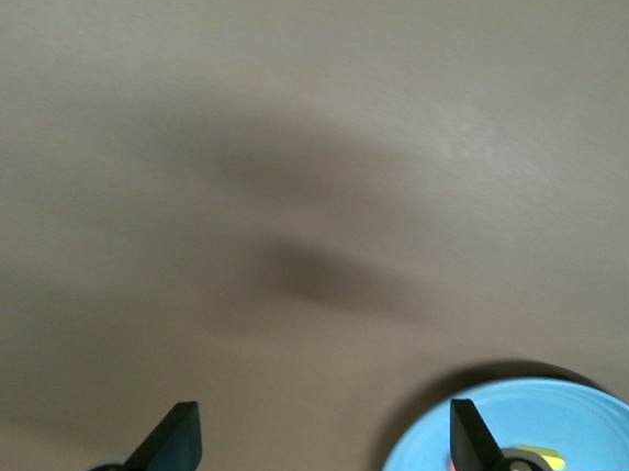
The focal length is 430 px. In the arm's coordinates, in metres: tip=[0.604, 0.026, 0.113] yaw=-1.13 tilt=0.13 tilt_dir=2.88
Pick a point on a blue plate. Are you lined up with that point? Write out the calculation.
Blue plate: pixel (598, 435)
Where the gripper would land: (350, 304)
Error right in the picture ≈ 0.165 m
Error up in the picture ≈ -0.090 m
Picture right, in the arm's axes = (cos(yaw), sin(yaw)) = (cos(-1.13), sin(-1.13)) = (0.427, -0.904)
Picture up, in the arm's axes = (-sin(yaw), cos(yaw)) = (0.904, 0.427)
Move = error right × picture right + error up × picture up = 0.165 × (0.427, -0.904) + (-0.090) × (0.904, 0.427) = (-0.011, -0.188) m
Target = tip + move = (0.604, 0.026) + (-0.011, -0.188) = (0.593, -0.162) m
Length of the move = √((-0.011)² + (-0.188)²) = 0.188 m
Lined up (within 0.02 m)? 0.188 ≥ 0.02, so no
